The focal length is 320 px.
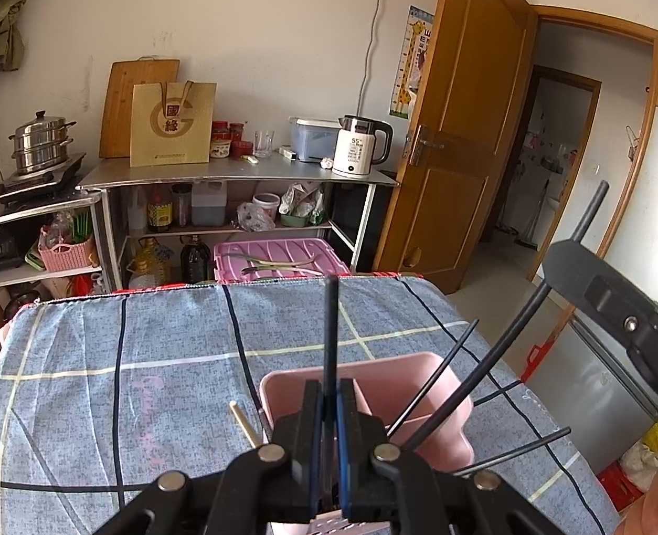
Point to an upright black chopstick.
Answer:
(331, 334)

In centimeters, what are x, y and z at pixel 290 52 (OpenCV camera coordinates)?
(-17.2, -100.0, 124.6)

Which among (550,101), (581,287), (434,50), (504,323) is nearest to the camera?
(581,287)

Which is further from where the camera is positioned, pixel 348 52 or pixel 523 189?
pixel 523 189

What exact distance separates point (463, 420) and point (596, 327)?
2.969 feet

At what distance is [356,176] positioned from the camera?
121.2 centimetres

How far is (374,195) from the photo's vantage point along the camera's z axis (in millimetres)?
1336

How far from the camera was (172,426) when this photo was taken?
276 mm

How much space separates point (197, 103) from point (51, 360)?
101.5cm

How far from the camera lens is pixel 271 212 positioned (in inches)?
58.38

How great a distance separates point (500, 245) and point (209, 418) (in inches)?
141.41

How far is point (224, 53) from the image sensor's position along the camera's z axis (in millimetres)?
1140

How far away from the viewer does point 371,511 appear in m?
0.060

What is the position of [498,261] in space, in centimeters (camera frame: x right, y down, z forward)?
(162.4, -9.2, 280.0)

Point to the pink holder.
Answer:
[441, 380]

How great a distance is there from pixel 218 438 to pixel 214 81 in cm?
141.2

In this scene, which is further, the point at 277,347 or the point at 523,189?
the point at 523,189

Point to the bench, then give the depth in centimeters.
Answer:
(121,391), 29.6 centimeters

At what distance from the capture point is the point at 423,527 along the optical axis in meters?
0.048

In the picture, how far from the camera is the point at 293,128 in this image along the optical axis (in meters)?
1.349
